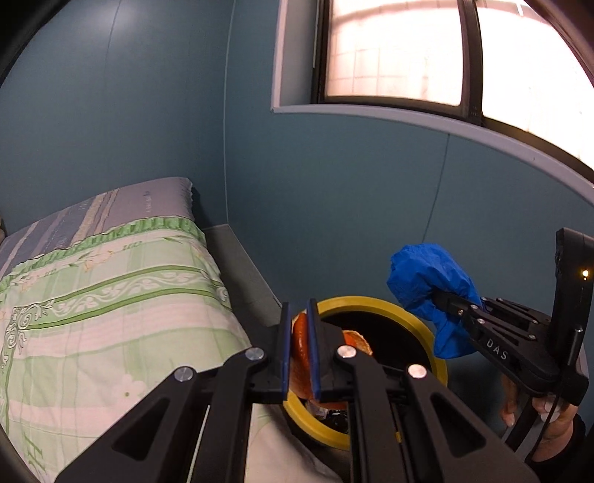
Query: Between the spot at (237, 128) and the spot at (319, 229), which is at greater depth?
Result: spot at (237, 128)
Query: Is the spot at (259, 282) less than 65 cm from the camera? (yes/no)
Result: no
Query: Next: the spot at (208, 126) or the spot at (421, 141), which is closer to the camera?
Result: spot at (421, 141)
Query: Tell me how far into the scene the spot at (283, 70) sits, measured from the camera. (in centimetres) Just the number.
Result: 64.8
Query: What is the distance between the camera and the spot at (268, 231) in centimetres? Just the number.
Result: 103.3
